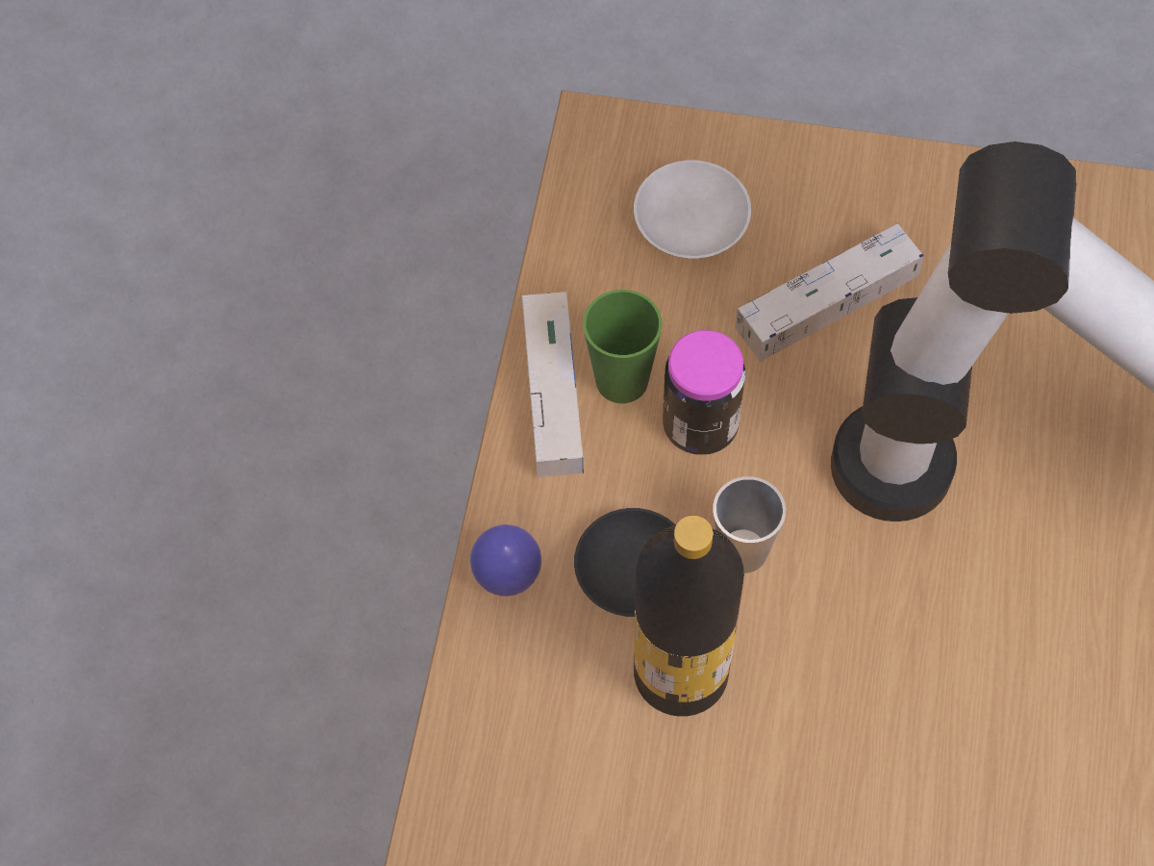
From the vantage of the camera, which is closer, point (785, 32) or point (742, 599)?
point (742, 599)

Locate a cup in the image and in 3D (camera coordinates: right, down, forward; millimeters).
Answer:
(749, 518), at (163, 80, 1786)

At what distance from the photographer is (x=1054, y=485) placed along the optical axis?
182.5 cm

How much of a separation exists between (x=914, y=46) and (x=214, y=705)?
1.530 meters

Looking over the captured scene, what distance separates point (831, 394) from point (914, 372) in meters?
0.268

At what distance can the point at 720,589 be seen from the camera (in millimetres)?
1509

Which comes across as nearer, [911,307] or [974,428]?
[911,307]

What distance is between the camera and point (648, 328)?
1.828 meters

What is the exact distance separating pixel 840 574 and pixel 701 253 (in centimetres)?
37.3

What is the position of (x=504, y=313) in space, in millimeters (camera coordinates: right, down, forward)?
(-110, -181, 2862)

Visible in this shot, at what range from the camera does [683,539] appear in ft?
4.811

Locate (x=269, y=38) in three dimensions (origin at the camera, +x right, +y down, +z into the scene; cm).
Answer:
(-50.6, -65.0, 311.1)

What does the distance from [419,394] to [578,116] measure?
2.789 ft

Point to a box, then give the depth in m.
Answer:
[552, 385], 1.844 m

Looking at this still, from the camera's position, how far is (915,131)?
300.2 cm

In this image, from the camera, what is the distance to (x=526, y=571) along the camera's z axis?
5.700 feet

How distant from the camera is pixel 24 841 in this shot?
2504mm

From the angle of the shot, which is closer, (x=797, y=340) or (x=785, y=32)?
(x=797, y=340)

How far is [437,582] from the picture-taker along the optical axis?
2.663 metres
